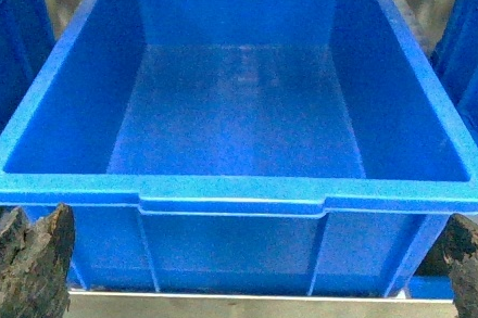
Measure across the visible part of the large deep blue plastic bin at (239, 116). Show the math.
Actual span ≈ 34.5 cm
Edges: (15, 114), (460, 120)
Span in pixels = √((460 − 15)² + (120 − 114)²) = 445 px
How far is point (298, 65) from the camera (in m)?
0.71
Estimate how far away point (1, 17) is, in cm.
55.6
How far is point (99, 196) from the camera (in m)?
0.28
